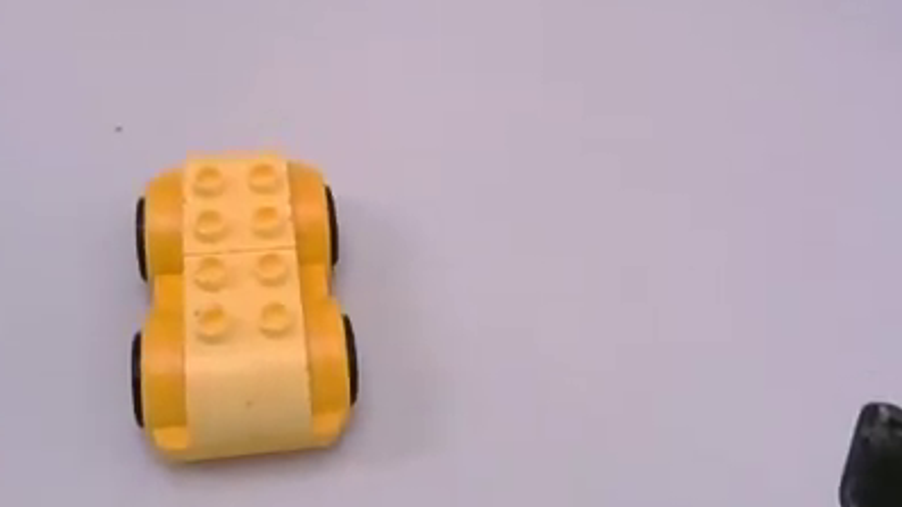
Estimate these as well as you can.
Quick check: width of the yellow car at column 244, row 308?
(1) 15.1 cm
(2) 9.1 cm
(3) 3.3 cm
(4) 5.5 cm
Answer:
4
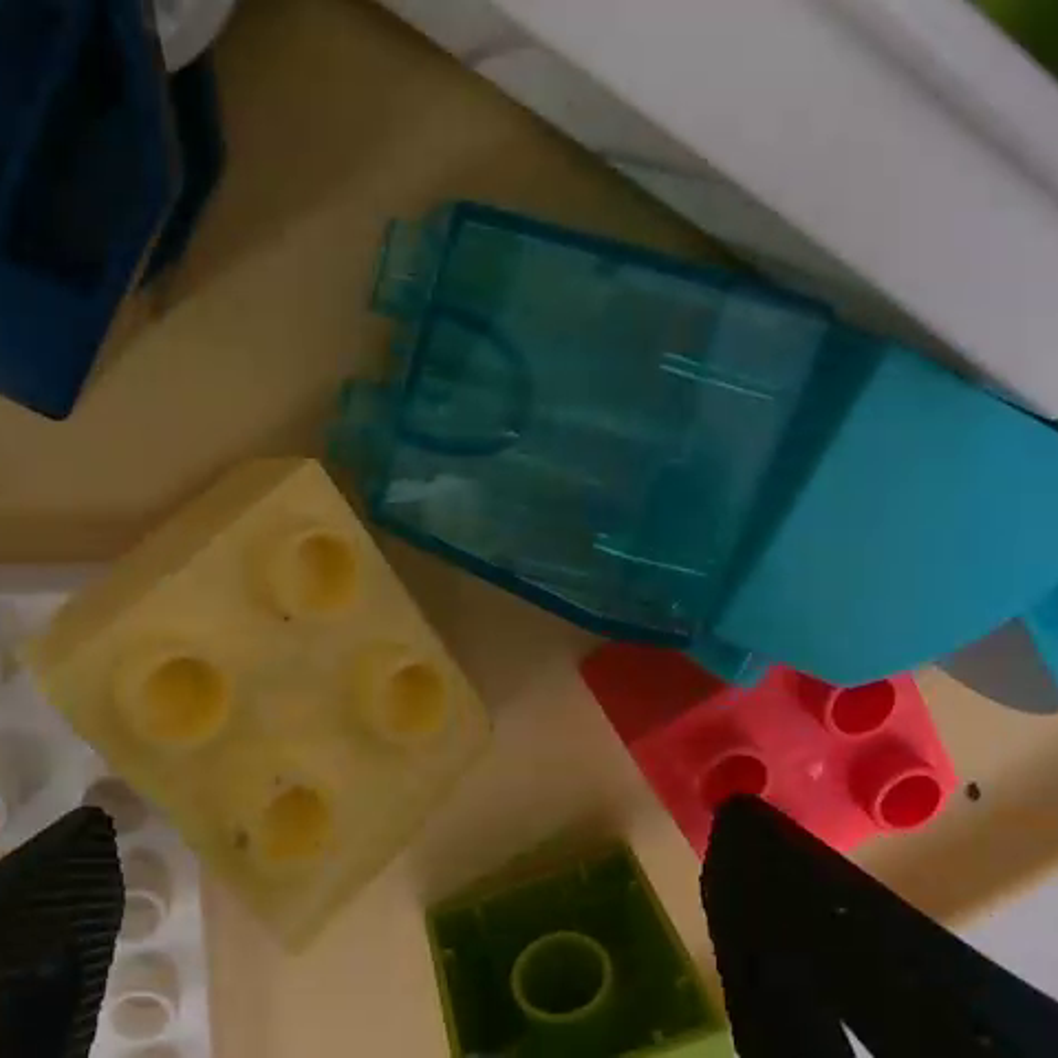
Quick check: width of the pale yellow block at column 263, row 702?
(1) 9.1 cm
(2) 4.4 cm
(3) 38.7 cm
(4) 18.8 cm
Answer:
2
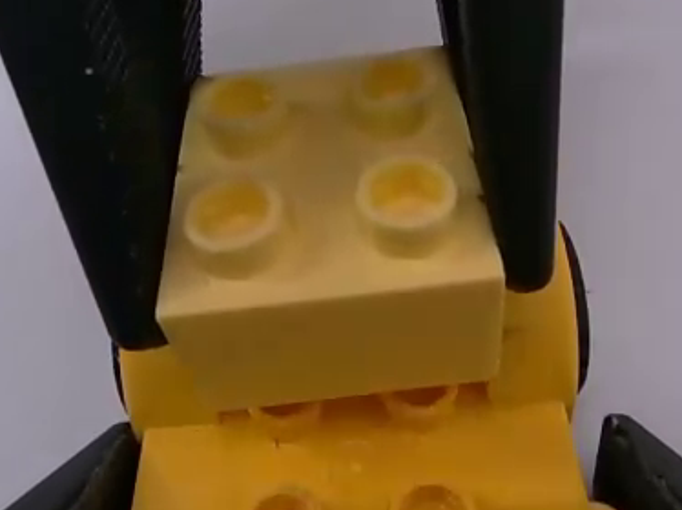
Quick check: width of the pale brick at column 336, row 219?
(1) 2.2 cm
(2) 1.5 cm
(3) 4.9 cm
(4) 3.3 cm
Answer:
4
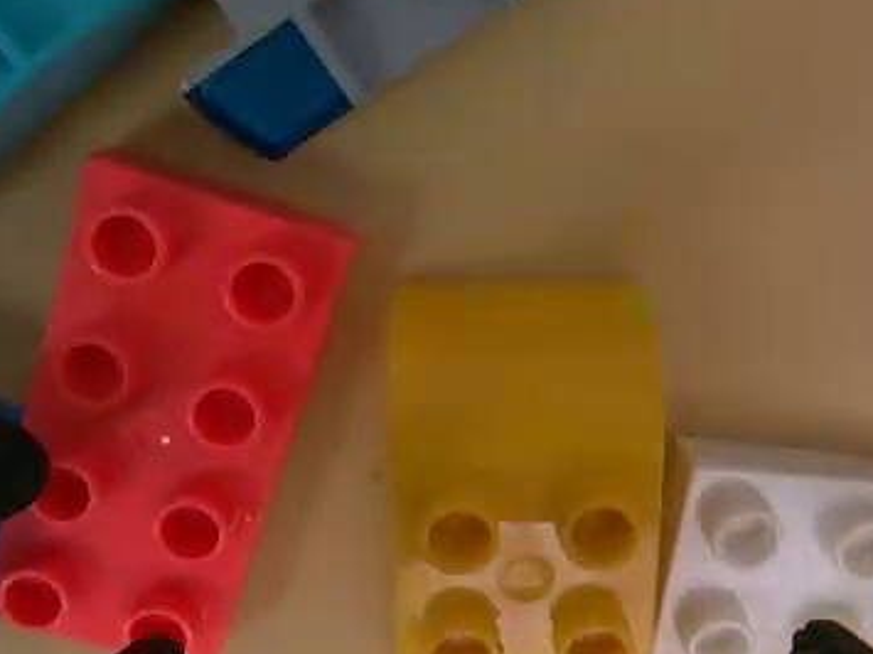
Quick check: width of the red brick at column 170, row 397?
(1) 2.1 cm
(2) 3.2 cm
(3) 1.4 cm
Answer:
2
